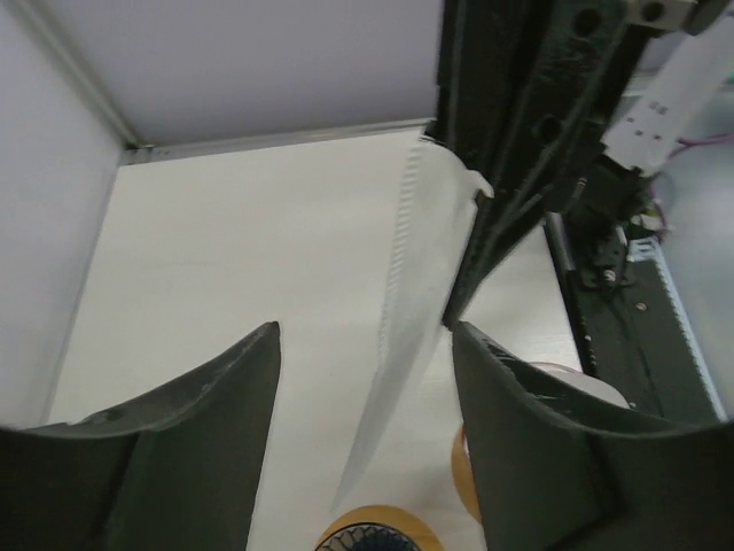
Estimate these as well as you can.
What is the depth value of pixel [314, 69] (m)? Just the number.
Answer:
0.753
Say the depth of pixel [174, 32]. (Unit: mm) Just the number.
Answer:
689
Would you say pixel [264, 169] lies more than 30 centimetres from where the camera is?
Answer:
Yes.
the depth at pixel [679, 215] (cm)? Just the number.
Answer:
63.6
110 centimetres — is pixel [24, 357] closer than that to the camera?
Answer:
Yes.
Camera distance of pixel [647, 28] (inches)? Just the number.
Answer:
6.0
